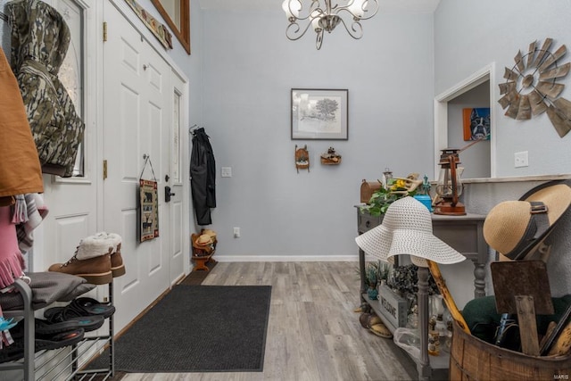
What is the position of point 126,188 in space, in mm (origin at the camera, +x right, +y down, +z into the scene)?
(-1074, -12, 2006)

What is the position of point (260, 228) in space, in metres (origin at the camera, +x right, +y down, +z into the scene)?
(-0.31, 0.48, 3.76)

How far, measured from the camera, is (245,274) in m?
3.22

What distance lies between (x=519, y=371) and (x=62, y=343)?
150 cm

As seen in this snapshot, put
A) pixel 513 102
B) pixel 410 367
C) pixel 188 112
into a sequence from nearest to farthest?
1. pixel 410 367
2. pixel 513 102
3. pixel 188 112

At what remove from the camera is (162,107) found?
2.60 metres

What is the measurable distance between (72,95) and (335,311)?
6.97 ft

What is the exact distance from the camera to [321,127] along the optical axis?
12.2 ft

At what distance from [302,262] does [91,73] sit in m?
2.86

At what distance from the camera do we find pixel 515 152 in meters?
2.48

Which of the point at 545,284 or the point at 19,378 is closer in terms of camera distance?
the point at 545,284

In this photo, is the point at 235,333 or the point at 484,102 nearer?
the point at 235,333

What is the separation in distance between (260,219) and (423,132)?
2343 millimetres

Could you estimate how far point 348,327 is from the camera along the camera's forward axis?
196 cm

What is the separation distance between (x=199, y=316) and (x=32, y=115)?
161cm

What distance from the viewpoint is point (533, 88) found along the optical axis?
227 cm

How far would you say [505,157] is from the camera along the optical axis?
259 cm

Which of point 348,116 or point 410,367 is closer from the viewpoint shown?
point 410,367

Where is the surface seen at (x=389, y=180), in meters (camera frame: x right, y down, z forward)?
(0.62, -0.06, 1.76)

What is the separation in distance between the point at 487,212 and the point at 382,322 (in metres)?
0.92

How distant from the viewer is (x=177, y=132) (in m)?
3.15

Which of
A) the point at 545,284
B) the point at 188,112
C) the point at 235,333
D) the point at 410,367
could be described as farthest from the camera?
the point at 188,112

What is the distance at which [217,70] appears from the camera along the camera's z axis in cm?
373
